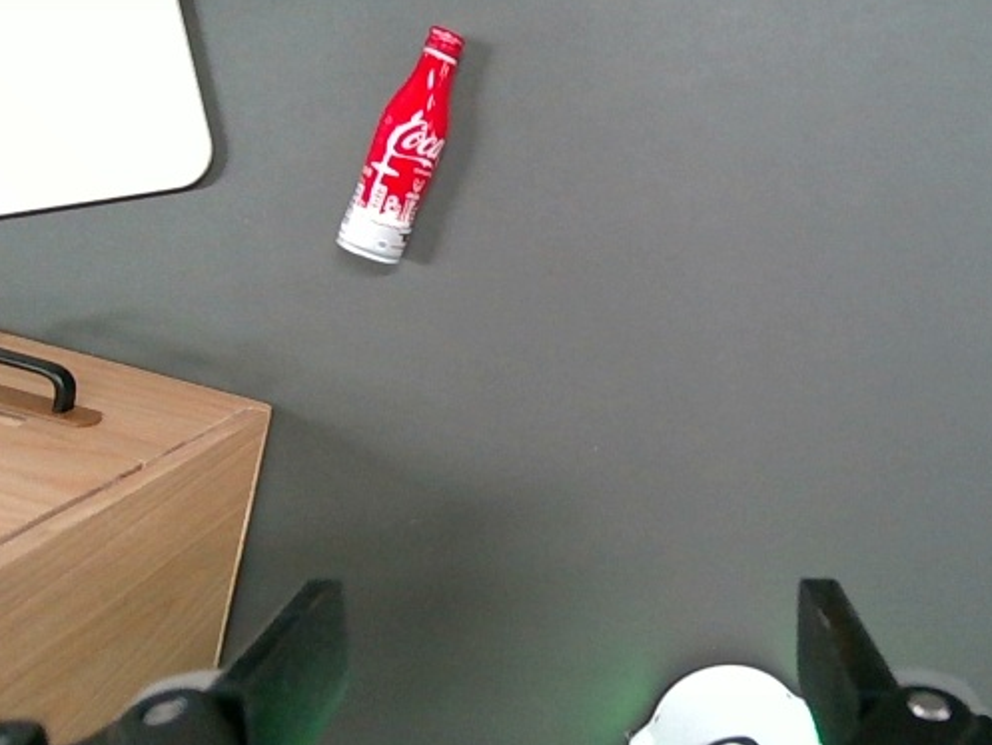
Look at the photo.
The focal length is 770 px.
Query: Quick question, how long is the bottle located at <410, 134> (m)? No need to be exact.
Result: 0.19 meters.
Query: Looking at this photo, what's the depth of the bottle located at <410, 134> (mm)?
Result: 593 millimeters.
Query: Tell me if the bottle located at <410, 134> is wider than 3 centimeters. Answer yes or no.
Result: Yes.
